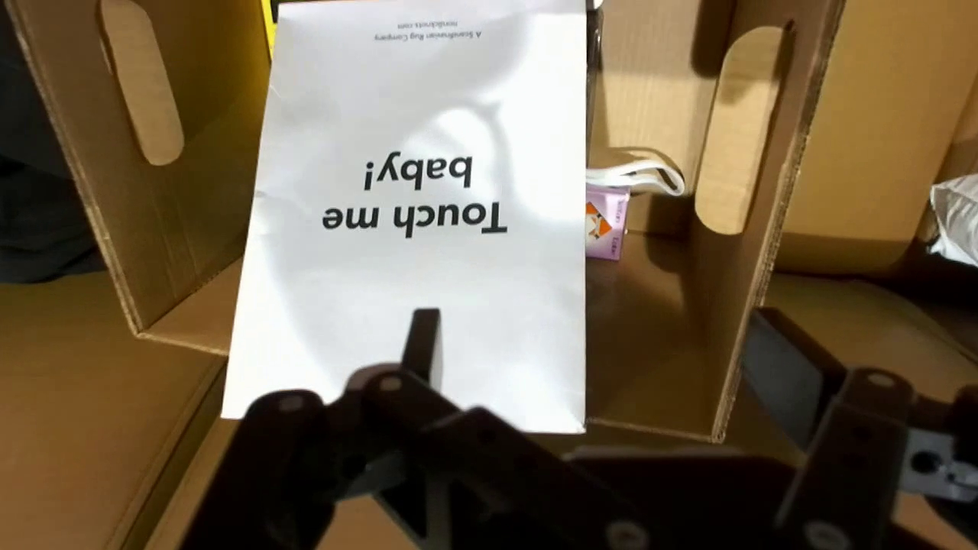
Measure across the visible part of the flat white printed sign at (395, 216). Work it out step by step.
Real span ≈ 23.2 cm
Opposite edges: (250, 216), (584, 216)
Apparent span = 584 − 250 = 334 px
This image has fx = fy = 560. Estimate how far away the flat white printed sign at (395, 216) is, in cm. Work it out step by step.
Depth = focal length × real span ÷ apparent span = 560 × 23.2 ÷ 334 = 38.9 cm
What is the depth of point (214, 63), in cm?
43.1
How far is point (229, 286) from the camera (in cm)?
44.4
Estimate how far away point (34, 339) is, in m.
0.405
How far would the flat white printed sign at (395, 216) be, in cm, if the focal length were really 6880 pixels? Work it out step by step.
Depth = focal length × real span ÷ apparent span = 6880 × 23.2 ÷ 334 = 477.9 cm
